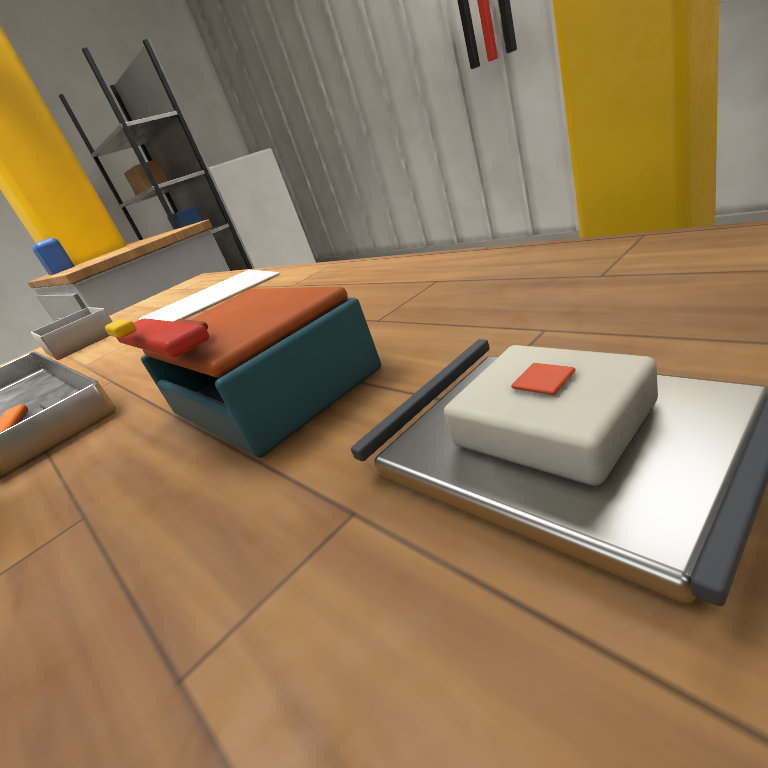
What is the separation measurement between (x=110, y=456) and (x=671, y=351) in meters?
0.514

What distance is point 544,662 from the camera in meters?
0.174

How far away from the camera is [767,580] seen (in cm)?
17.4

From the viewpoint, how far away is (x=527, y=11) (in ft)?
8.764

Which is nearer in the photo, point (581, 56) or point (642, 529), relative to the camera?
point (642, 529)

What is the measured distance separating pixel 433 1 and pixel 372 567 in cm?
381.0

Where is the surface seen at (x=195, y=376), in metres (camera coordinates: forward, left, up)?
(0.511, 0.211, 0.008)

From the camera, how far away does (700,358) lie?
30.3 centimetres

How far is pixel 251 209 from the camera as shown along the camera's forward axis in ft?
13.001

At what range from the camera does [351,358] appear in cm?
41.5

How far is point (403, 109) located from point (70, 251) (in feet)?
8.497

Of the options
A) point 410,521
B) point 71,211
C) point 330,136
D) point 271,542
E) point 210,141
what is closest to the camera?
point 410,521

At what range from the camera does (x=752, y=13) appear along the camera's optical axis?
82.10 inches

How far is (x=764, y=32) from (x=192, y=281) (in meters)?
2.757

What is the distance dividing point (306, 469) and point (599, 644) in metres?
0.217

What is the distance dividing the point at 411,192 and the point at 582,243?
11.969 feet

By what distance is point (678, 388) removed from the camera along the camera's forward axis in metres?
0.259

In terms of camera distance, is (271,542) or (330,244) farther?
(330,244)

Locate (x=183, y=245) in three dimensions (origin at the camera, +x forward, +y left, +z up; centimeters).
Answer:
(204.6, 89.9, 62.1)

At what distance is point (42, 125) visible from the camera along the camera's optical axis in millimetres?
2311

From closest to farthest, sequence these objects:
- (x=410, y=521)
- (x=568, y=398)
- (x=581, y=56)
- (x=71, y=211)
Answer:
(x=568, y=398)
(x=410, y=521)
(x=581, y=56)
(x=71, y=211)

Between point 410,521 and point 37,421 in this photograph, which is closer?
point 410,521

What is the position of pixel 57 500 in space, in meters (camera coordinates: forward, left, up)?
(0.420, 0.301, -0.107)
